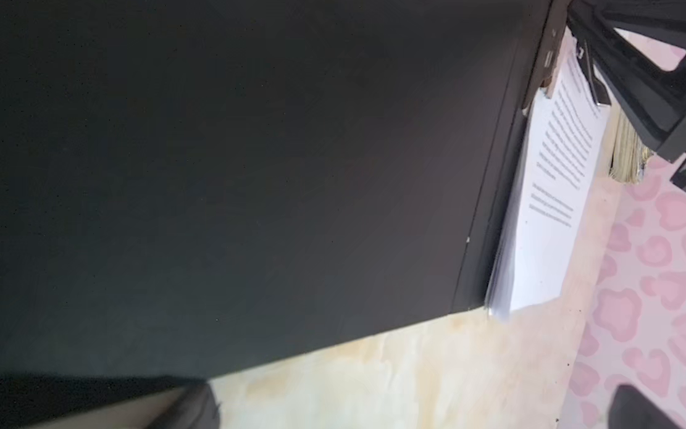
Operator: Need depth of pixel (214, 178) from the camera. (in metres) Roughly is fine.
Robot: About 0.09 metres.
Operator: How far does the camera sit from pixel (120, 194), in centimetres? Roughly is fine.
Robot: Maybe 8 centimetres.
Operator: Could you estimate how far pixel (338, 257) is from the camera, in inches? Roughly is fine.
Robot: I'd say 5 inches.
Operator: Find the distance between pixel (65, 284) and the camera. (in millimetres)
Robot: Maybe 78 millimetres.
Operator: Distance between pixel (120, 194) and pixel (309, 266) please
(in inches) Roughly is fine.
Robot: My estimate is 2 inches.
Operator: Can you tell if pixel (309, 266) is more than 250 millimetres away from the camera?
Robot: Nope.
